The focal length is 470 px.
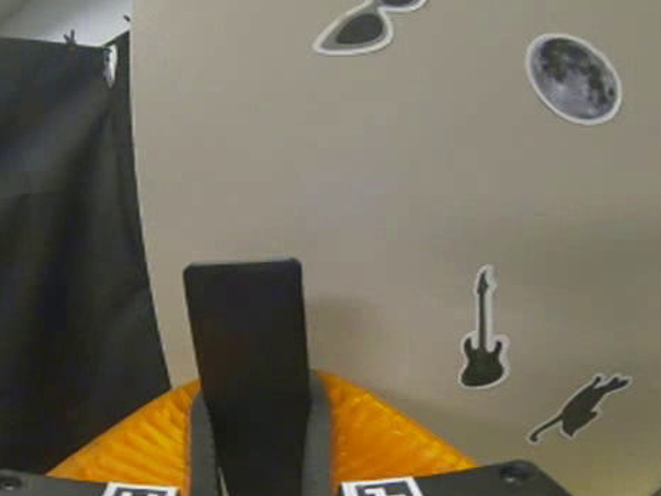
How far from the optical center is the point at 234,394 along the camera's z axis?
133 mm

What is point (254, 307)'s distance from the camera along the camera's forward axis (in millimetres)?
131

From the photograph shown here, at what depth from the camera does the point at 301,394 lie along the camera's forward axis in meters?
0.136

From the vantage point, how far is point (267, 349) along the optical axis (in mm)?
133

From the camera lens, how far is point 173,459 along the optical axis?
102mm

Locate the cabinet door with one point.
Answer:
(449,163)

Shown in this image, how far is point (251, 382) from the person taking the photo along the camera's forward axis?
5.26 inches

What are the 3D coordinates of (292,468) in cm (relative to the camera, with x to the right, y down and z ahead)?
(-1.0, 8.5, 14.1)

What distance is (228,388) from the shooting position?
132mm

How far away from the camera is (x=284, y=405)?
0.136 m

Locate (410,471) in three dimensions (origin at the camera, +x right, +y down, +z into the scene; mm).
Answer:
(22, 63, 103)
